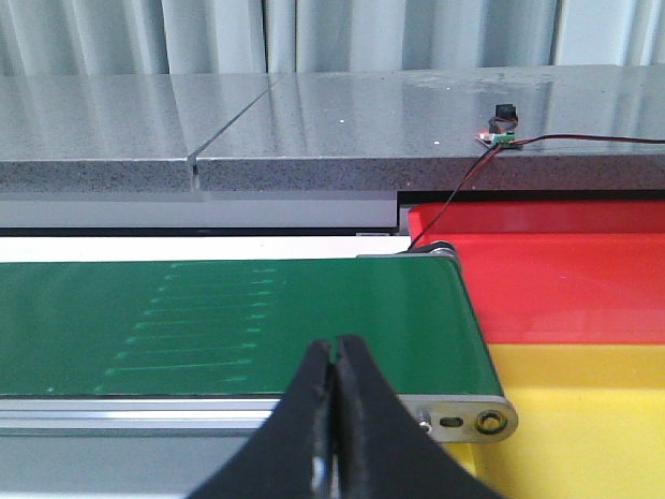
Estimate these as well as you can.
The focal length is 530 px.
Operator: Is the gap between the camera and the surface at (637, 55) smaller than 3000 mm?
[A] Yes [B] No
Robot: A
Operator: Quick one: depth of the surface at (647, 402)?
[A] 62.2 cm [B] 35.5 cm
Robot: B
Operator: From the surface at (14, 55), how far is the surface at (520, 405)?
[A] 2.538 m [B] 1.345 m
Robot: B
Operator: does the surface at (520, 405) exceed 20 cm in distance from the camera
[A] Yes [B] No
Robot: A
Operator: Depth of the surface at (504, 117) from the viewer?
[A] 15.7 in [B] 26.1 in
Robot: B
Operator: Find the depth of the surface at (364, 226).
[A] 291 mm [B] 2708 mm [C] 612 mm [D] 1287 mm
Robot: C
